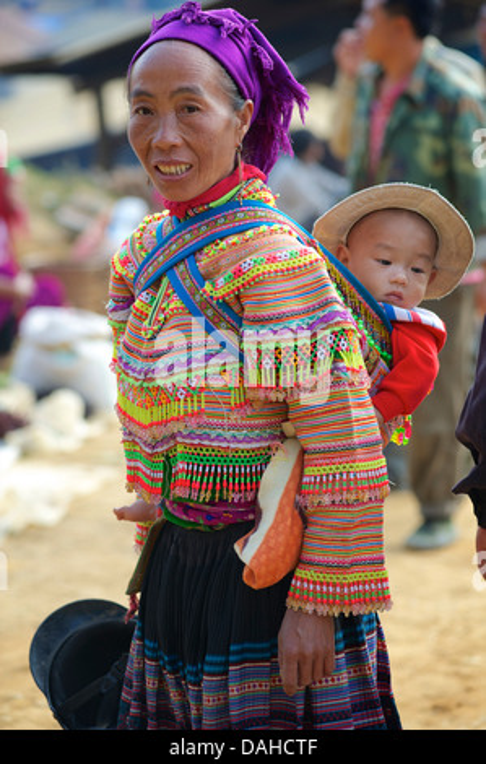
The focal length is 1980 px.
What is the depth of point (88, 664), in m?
4.973
